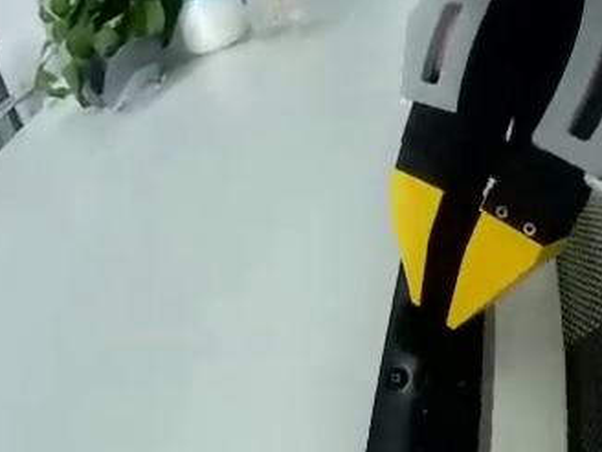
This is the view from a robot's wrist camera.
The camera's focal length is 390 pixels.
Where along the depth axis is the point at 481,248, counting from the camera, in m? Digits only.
0.105
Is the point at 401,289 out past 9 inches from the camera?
no
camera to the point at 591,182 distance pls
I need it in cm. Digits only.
7.7
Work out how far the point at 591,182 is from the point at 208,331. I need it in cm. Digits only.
17.8
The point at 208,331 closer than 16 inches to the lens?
yes
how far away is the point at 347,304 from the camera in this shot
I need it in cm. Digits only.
17.8
